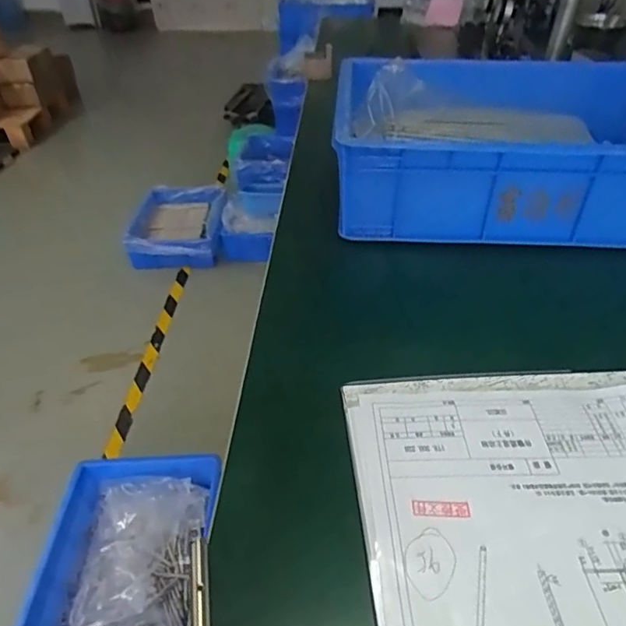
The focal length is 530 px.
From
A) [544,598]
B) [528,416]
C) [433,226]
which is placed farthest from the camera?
[433,226]

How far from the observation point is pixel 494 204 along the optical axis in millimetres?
537

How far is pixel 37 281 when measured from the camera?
5.861 feet

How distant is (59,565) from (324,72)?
1.022 m

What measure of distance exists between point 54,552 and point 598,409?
1.023 metres

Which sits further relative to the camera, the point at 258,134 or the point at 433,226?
the point at 258,134

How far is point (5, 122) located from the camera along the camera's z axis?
1.959 meters

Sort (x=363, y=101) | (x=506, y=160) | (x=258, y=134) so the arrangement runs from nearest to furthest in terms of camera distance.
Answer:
1. (x=506, y=160)
2. (x=363, y=101)
3. (x=258, y=134)

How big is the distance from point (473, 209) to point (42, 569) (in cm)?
91.6

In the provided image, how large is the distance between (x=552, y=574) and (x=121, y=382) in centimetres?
123.4

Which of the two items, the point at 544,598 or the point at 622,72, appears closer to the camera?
the point at 544,598

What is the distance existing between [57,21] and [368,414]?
262.6cm

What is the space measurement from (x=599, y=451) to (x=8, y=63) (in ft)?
6.899

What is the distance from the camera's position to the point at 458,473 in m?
0.337

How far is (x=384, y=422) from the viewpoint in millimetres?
369

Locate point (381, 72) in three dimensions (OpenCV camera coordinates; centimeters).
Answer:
(8.7, -29.8, 67.9)

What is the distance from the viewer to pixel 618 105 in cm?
70.8

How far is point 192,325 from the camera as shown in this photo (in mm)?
1575

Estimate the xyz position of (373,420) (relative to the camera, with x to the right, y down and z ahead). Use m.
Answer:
(0.044, 0.077, 0.370)

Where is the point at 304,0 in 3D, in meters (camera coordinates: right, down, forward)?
(-0.024, -1.093, 1.946)

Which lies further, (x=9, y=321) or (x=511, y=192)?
(x=9, y=321)

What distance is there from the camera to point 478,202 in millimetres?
537

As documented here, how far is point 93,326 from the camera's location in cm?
181.4
